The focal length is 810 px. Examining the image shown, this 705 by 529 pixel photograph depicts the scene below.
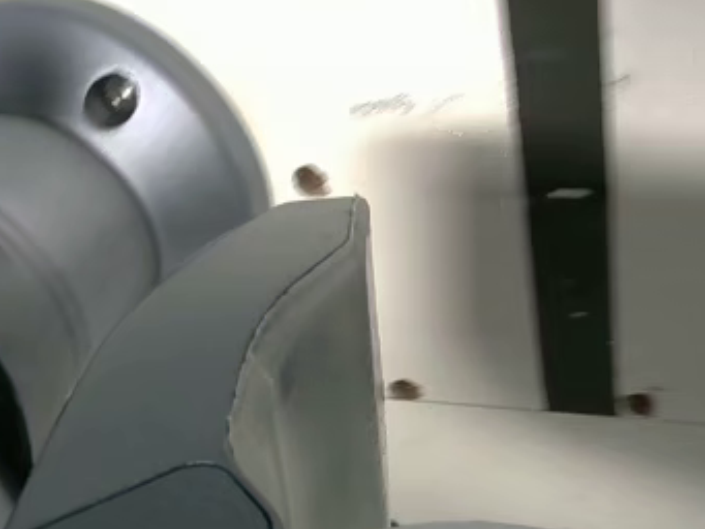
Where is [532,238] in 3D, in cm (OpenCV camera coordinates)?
(4.3, -0.6, 19.2)

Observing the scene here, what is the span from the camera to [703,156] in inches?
6.60

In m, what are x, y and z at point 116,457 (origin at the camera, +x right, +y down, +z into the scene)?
(-0.022, 0.018, 0.076)

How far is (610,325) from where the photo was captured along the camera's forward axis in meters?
0.199

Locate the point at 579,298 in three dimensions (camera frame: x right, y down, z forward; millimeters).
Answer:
(56, 8, 197)

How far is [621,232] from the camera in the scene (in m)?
0.184

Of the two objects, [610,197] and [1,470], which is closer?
[1,470]

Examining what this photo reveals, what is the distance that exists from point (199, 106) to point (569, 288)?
99 millimetres

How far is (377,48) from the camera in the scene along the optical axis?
0.176m

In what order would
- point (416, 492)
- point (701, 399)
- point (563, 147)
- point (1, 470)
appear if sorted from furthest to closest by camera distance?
point (416, 492), point (701, 399), point (563, 147), point (1, 470)

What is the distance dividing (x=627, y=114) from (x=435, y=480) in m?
0.134

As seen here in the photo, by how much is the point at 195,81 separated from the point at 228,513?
0.139 meters

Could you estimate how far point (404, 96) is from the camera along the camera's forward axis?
18.1 centimetres

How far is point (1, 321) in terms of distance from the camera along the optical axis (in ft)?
0.499

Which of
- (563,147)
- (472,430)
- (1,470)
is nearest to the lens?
(1,470)

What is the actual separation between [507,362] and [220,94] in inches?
4.00

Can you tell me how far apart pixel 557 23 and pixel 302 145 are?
0.066 metres

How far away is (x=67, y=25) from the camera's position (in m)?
0.184

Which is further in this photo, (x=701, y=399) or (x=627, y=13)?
(x=701, y=399)

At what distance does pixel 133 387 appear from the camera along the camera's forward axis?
84mm

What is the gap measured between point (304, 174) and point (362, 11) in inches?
1.76

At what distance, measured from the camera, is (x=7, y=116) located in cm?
18.5
